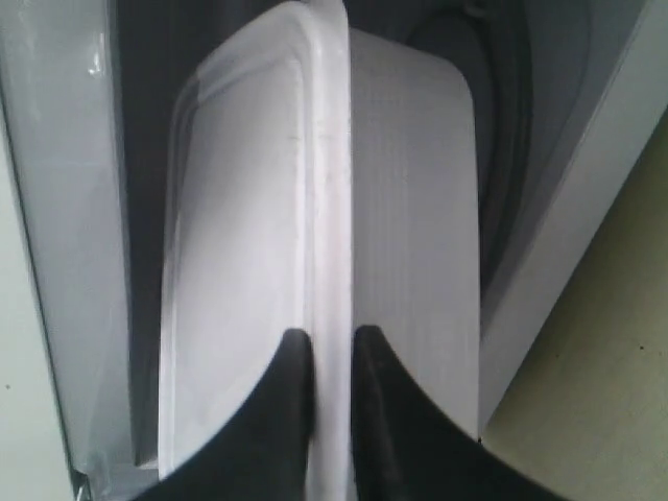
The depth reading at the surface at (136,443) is 0.265 m.
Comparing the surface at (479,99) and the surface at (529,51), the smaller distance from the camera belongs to the surface at (529,51).
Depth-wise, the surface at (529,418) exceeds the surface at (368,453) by 0.250 m.
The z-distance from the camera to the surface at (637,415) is 0.243 m.
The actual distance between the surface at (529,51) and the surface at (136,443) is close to 0.271 m.
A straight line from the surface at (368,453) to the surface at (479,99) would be 0.241 m long.
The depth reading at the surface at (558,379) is 0.296 m.
